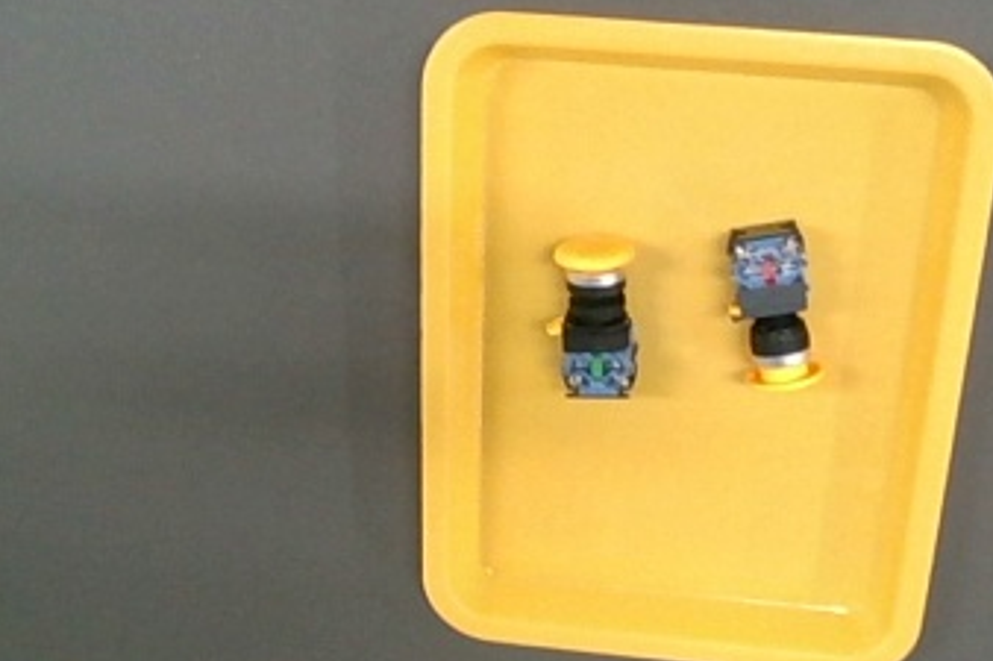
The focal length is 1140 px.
Would the yellow tray go between two walls 400 millimeters apart? Reply YES or NO.
YES
Find the depth of the yellow tray. [millimetres]
616
